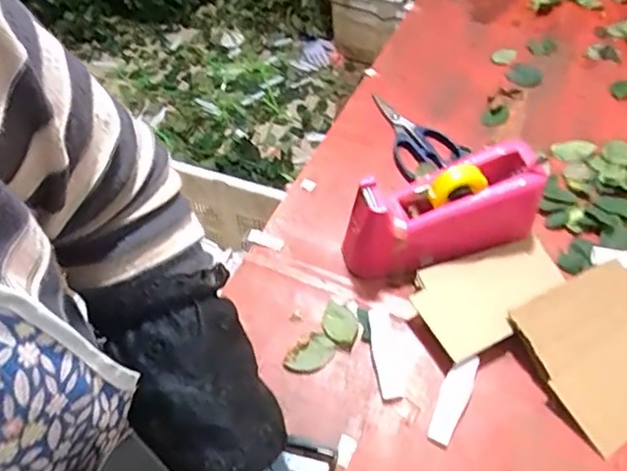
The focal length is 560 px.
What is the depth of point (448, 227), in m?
0.539
